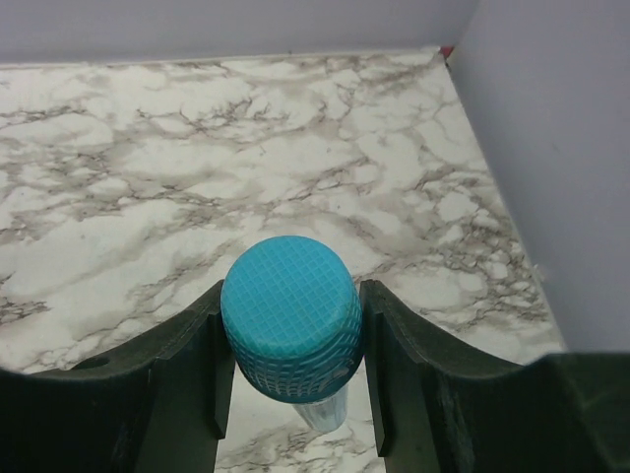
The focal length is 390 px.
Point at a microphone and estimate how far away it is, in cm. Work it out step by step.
Pixel: (291, 314)
Opposite edges: (233, 351), (361, 319)
Span in pixels = √((361 - 233)² + (351 - 319)²) = 132 px
True span ≈ 3.9 cm
Distance from the camera = focal length × true span / span in pixels = 390 × 3.9 / 132 = 11.5 cm
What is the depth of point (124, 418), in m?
0.063
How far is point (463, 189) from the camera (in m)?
0.522
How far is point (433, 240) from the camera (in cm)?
48.5
